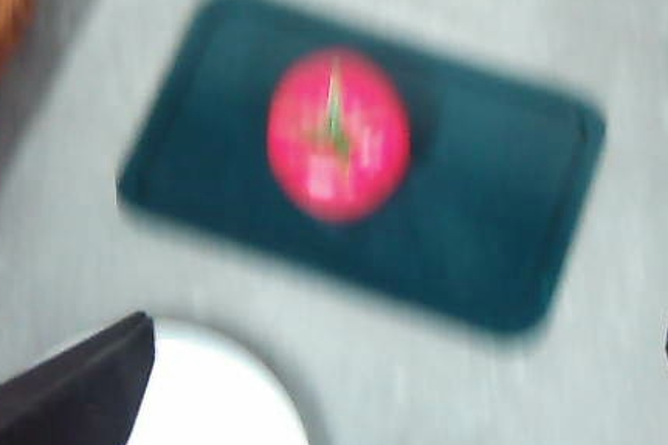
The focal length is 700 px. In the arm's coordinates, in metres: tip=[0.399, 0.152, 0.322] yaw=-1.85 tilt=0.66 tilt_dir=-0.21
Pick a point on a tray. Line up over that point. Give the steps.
Tray: pixel (523, 245)
Where the gripper would land: (436, 358)
Offset right in the image ≈ 0.051 m
Offset up in the image ≈ 0.064 m
Image right, in the arm's axes = (cos(yaw), sin(yaw)) = (cos(-1.85), sin(-1.85)) = (-0.276, -0.961)
Image up, in the arm's axes = (-sin(yaw), cos(yaw)) = (0.961, -0.276)
Move = offset right * image right + offset up * image up = 0.051 * (-0.276, -0.961) + 0.064 * (0.961, -0.276) = (0.047, -0.067) m
Target = tip + move = (0.399, 0.152) + (0.047, -0.067) = (0.446, 0.085) m
Length of the move = sqrt(0.047^2 + (-0.067)^2) = 0.082 m
Already lined up (within 0.02 m)? 0.082 >= 0.02, so no
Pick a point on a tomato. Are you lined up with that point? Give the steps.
Tomato: pixel (338, 134)
Where the gripper would land: (436, 358)
Offset right in the image ≈ -0.048 m
Offset up in the image ≈ 0.108 m
Image right, in the arm's axes = (cos(yaw), sin(yaw)) = (cos(-1.85), sin(-1.85)) = (-0.276, -0.961)
Image up, in the arm's axes = (-sin(yaw), cos(yaw)) = (0.961, -0.276)
Move = offset right * image right + offset up * image up = -0.048 * (-0.276, -0.961) + 0.108 * (0.961, -0.276) = (0.117, 0.016) m
Target = tip + move = (0.399, 0.152) + (0.117, 0.016) = (0.516, 0.168) m
Length of the move = sqrt(0.117^2 + 0.016^2) = 0.118 m
Lined up (within 0.02 m)? 0.118 >= 0.02, so no
